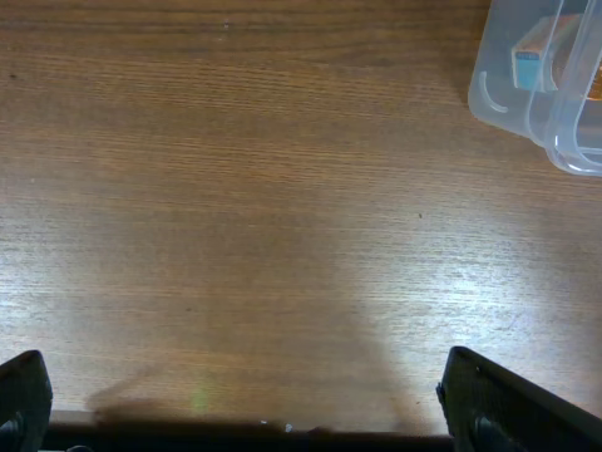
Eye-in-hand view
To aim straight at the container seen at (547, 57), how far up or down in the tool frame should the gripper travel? 61 mm up.
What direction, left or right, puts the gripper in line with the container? Right.
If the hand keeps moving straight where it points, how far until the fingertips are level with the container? Approximately 123 mm.
